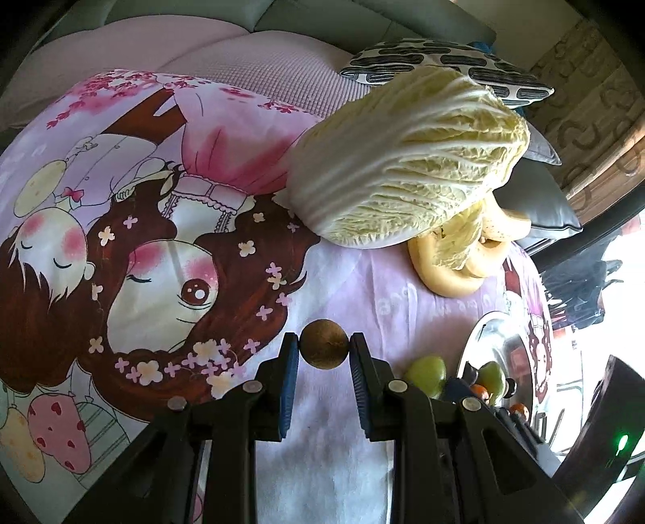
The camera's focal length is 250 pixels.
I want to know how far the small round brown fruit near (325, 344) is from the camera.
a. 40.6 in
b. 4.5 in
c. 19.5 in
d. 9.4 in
b. 4.5 in
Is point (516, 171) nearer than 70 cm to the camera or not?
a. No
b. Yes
b. Yes
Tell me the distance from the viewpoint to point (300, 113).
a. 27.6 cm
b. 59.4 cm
a. 27.6 cm
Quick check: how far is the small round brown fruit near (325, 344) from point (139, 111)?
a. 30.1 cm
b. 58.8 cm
a. 30.1 cm
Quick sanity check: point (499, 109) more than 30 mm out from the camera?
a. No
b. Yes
b. Yes
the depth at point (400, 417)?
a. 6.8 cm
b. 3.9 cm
a. 6.8 cm
